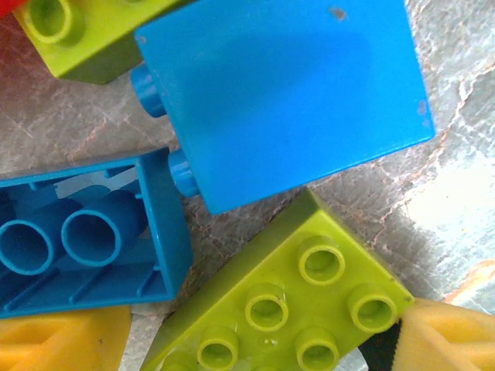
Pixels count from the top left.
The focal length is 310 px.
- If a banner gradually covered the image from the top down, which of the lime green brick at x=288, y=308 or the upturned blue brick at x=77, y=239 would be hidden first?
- The upturned blue brick
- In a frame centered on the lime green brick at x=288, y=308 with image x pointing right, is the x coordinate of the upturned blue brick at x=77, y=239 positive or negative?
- Negative
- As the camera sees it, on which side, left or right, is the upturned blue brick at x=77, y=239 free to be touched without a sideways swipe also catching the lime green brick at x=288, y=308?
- Left
